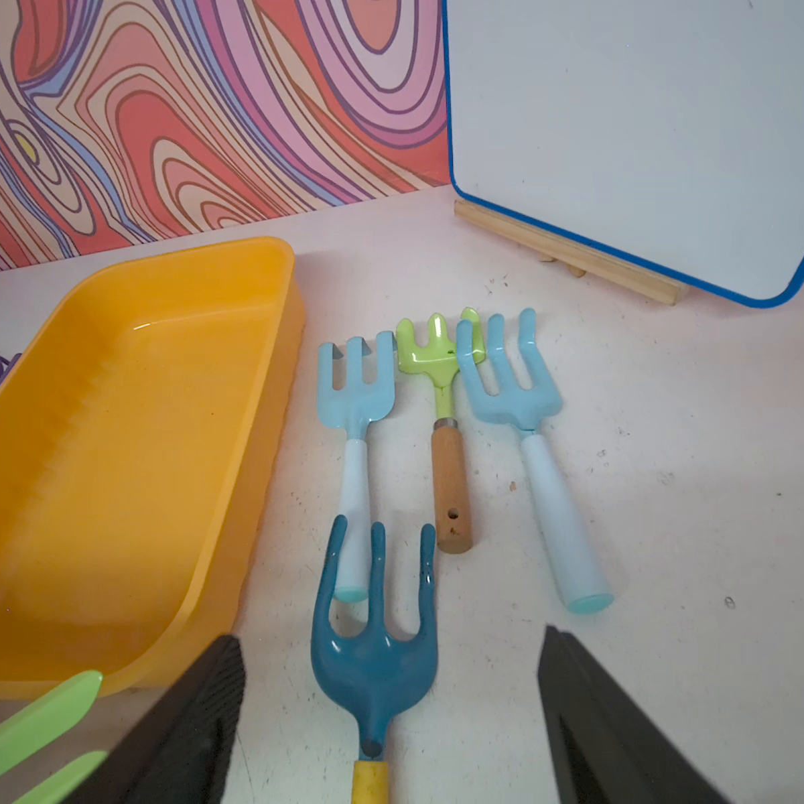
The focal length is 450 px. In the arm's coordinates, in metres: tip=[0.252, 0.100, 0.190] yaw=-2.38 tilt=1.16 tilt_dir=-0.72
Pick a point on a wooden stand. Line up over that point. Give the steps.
Wooden stand: at (582, 258)
Going straight down, the gripper lands at: (471, 743)
Offset right in the picture ≈ 0.120 m
Offset up in the picture ≈ 0.291 m
Picture right, in the arm's axes = (cos(yaw), sin(yaw)) = (cos(-2.38), sin(-2.38)) = (-0.724, -0.690)
Picture up, in the arm's axes = (-sin(yaw), cos(yaw)) = (0.690, -0.724)
Move = offset right × picture right + offset up × picture up = 0.120 × (-0.724, -0.690) + 0.291 × (0.690, -0.724) = (0.114, -0.293) m
Target = tip + move = (0.252, 0.100) + (0.114, -0.293) = (0.366, -0.193) m
Distance to move = √(0.114² + (-0.293)²) = 0.314 m
Lined up before the move (within 0.02 m)? 0.314 ≥ 0.02, so no
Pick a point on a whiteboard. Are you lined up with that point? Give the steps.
Whiteboard: at (671, 129)
Going straight down, the gripper lands at: (471, 743)
Offset right in the picture ≈ 0.160 m
Offset up in the picture ≈ 0.277 m
Picture right, in the arm's axes = (cos(yaw), sin(yaw)) = (cos(-2.38), sin(-2.38)) = (-0.724, -0.690)
Picture up, in the arm's axes = (-sin(yaw), cos(yaw)) = (0.690, -0.724)
Move = offset right × picture right + offset up × picture up = 0.160 × (-0.724, -0.690) + 0.277 × (0.690, -0.724) = (0.075, -0.311) m
Target = tip + move = (0.252, 0.100) + (0.075, -0.311) = (0.327, -0.211) m
Distance to move = √(0.075² + (-0.311)²) = 0.320 m
Lined up (within 0.02 m)? 0.320 ≥ 0.02, so no
